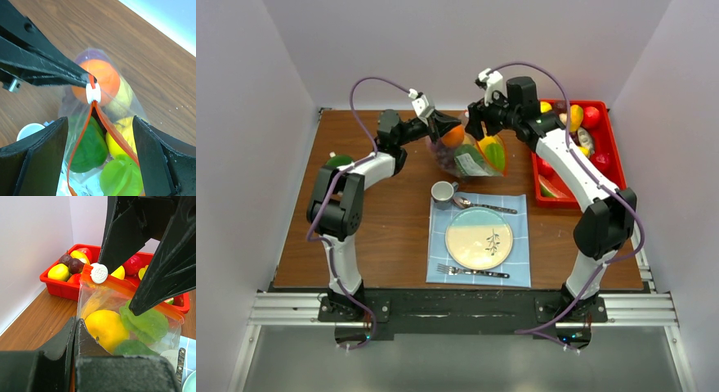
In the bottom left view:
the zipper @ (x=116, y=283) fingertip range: 0.050 metres
